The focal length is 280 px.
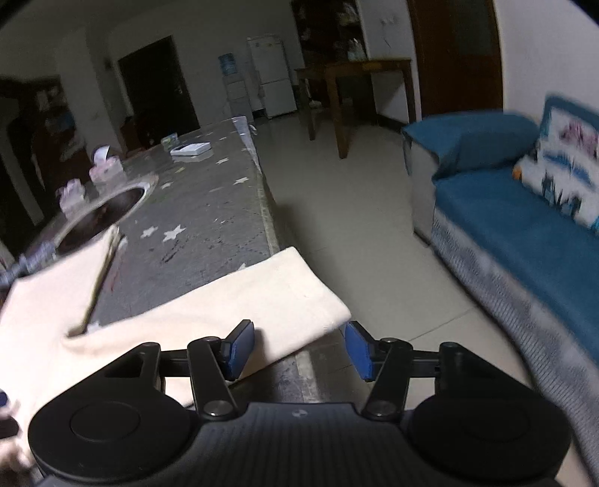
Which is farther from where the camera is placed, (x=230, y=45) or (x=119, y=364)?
(x=230, y=45)

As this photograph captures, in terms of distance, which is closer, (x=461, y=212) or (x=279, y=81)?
(x=461, y=212)

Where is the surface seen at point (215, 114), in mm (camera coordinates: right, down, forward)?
(-1438, -2473, 4147)

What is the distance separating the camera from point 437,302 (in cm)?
92.9

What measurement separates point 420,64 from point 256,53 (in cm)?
289.2

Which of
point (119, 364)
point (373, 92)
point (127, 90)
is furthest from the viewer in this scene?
point (127, 90)

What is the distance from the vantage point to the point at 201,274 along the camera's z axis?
0.753 feet

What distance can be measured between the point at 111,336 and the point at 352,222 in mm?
1358

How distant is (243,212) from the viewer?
29.8 cm

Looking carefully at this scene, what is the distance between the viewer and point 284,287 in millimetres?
187

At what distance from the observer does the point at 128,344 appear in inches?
6.65

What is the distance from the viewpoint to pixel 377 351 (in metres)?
0.10

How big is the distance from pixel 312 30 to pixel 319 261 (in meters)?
4.14

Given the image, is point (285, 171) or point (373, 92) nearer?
point (285, 171)

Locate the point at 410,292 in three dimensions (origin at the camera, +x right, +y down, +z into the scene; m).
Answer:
(0.425, 0.128, 1.002)

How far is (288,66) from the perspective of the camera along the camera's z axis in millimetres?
3772

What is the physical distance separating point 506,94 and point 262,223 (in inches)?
66.06

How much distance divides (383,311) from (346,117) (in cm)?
296.7

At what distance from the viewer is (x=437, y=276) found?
1.03m

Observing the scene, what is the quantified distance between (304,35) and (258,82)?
1.16 m

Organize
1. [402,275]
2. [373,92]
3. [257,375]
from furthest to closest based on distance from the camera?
[373,92] > [402,275] > [257,375]

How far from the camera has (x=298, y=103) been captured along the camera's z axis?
13.546 feet

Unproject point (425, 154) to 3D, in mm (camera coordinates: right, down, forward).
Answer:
(455, -378, 877)
